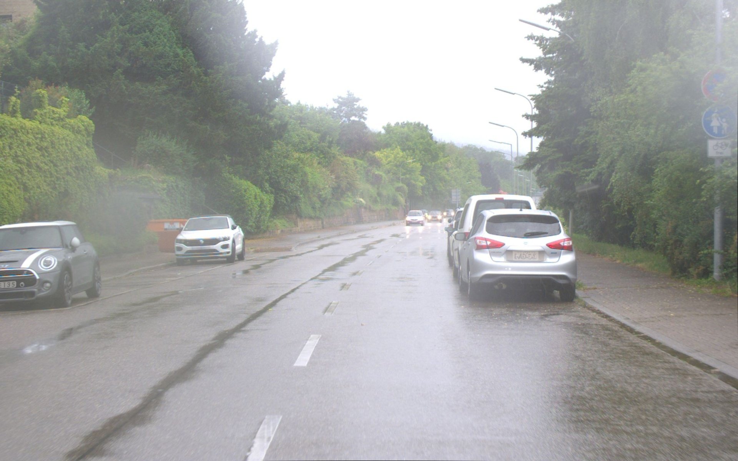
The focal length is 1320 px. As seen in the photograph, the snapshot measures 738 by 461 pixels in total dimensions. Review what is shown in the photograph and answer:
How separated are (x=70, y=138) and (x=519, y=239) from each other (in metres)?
24.2

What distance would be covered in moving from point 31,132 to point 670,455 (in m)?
32.3

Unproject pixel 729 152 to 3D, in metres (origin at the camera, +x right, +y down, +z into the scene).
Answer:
(6.30, -1.27, 22.85)

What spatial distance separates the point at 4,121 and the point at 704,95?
19.9m

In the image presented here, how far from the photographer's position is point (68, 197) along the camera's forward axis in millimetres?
35929

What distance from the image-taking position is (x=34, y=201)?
3844 cm

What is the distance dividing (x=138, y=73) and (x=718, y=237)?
43.5 m

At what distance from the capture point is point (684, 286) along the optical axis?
74.4 ft

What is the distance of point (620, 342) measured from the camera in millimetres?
14681

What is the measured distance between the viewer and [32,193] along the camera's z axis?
38327mm

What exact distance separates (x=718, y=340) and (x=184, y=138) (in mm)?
50075

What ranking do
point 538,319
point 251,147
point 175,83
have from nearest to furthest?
point 538,319
point 175,83
point 251,147

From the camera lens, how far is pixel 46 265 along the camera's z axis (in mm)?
20987

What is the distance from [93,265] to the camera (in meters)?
22.5

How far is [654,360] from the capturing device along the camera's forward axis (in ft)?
42.7

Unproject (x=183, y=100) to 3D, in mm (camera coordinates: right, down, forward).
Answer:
(-8598, -5884, 61980)

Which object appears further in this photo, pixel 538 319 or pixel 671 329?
pixel 538 319

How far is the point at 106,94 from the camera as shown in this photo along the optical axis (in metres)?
61.0

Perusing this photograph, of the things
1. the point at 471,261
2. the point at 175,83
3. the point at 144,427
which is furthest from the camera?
the point at 175,83

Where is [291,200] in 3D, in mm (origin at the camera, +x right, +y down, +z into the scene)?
(-4072, -1382, 71359)

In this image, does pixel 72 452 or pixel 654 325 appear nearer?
pixel 72 452

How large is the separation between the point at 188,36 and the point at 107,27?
4542 millimetres

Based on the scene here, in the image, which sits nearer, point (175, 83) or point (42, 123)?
point (42, 123)
